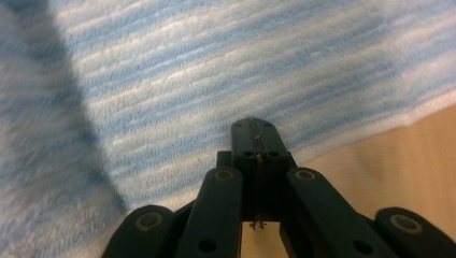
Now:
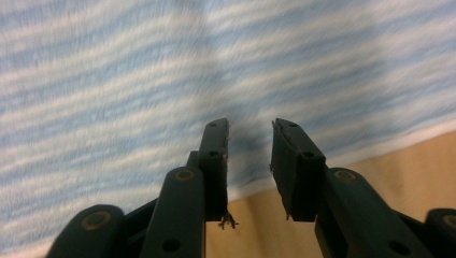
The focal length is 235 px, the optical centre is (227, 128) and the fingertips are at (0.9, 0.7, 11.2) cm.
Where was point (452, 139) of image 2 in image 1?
[453, 114]
